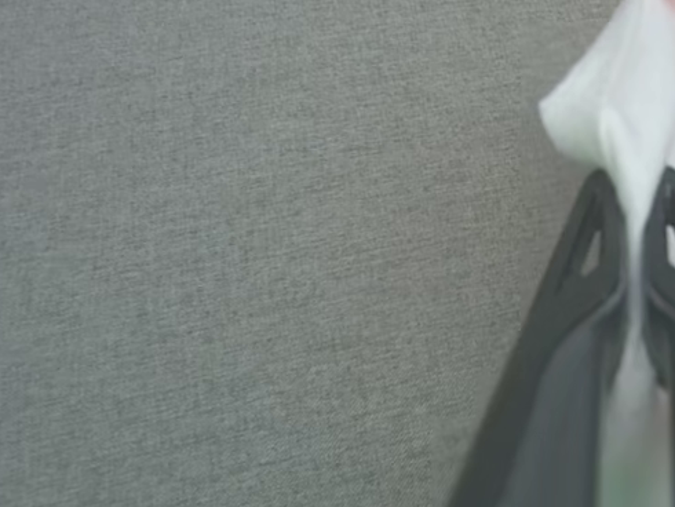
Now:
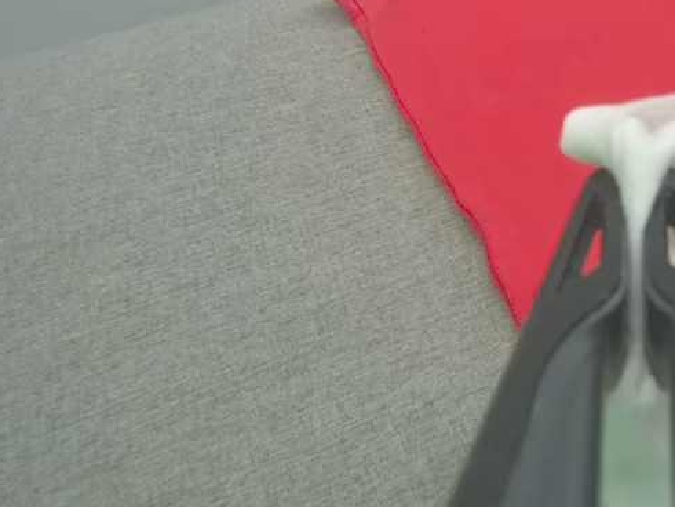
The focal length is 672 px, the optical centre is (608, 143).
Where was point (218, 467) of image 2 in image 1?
[389, 324]
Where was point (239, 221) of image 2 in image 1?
[402, 92]
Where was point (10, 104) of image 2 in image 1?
out of view
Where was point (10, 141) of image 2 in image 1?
out of view
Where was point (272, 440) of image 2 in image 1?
[434, 310]
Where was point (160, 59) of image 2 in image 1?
out of view
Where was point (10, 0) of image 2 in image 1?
out of view
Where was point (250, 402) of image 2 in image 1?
[415, 272]
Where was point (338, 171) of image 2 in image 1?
[493, 59]
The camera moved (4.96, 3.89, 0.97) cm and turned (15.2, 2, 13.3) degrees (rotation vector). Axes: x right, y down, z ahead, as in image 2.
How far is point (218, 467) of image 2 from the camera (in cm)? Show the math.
Same point in image 1: (389, 324)
Lens distortion: too large to triangulate
Estimated depth ≈ 17.7 cm
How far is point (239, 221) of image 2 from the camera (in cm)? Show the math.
Same point in image 1: (402, 92)
Lens distortion: small
Without the rotation = (402, 92) rotated by (-15.2, -2, -13.3) degrees = (385, 325)
Disparity in x = 385 - 239 = 146 px
Pixels from centre = 385 - 608 = -223 px
Depth = (focal length × move right - pixels from centre × move ahead) / disparity = (672 × 4.96 - (-223) × 0.97) / 146 = (3333.12 - (-216.31)) / 146 = 3549.43 / 146 = 24.3 cm
